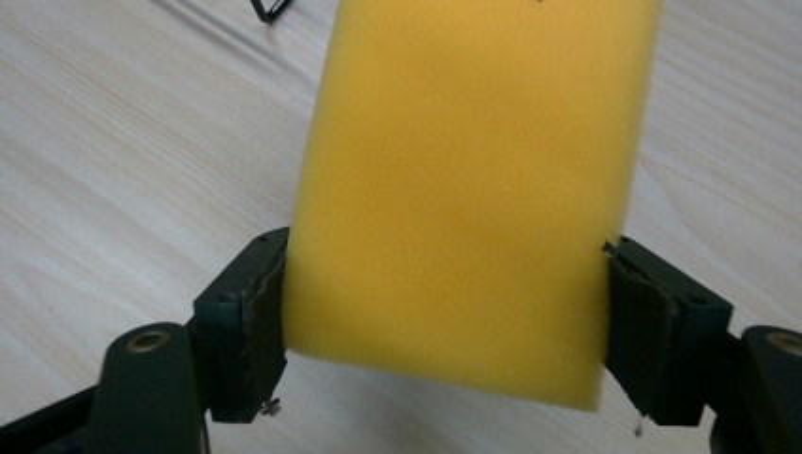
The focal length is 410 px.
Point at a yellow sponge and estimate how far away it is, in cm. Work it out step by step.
Position in the image: (460, 205)
Opposite edges: (307, 155), (624, 205)
Span in the image = sqrt((624 - 307)^2 + (205 - 155)^2) = 321 px
Actual span: about 7.0 cm
Depth = focal length * actual span / span in the image = 410 * 7.0 / 321 = 8.9 cm
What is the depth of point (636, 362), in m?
0.08
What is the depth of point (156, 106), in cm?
19.1
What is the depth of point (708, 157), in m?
0.19
